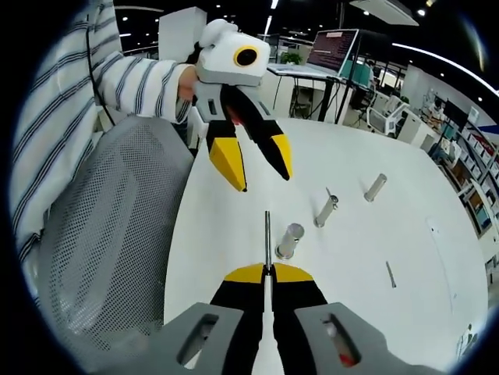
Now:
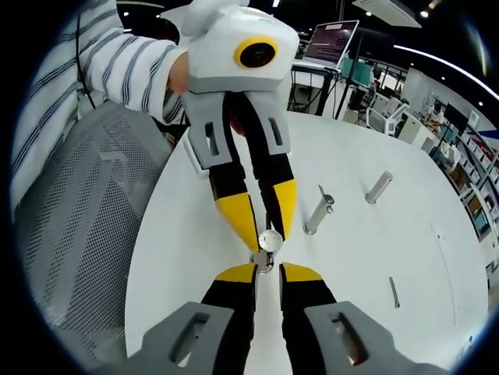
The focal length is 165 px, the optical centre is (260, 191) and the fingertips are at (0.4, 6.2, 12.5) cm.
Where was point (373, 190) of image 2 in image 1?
[371, 189]
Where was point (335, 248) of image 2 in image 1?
[340, 238]
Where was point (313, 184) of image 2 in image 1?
[321, 186]
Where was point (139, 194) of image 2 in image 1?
[169, 199]
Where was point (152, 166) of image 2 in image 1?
[178, 172]
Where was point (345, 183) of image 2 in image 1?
[347, 184]
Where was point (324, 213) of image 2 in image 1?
[331, 210]
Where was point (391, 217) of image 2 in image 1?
[387, 212]
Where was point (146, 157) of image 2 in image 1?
[172, 163]
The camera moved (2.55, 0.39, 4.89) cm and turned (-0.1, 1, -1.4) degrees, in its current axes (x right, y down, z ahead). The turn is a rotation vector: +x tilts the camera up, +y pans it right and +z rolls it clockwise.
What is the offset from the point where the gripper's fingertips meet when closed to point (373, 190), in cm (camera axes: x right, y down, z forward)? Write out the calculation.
In image 1: (371, 189)
Lens distortion: too large to triangulate
Estimated depth ≈ 24.3 cm
Right of the camera ≈ 19.9 cm
Down from the camera ≈ -0.2 cm
From the fingertips = (right, down, depth) - fingertips = (19.9, -0.2, 24.3) - (0.4, 6.2, 12.5) = (19.5, -6.4, 11.8) cm
Would the fingertips close on that exact spot? no
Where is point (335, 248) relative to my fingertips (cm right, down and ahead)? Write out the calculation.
In image 1: (340, 238)
Lens distortion: too large to triangulate
Estimated depth ≈ 19.3 cm
Right of the camera ≈ 9.9 cm
Down from the camera ≈ 7.5 cm
From the fingertips = (right, down, depth) - fingertips = (9.9, 7.5, 19.3) - (0.4, 6.2, 12.5) = (9.5, 1.3, 6.8) cm
Would the fingertips close on that exact spot? no
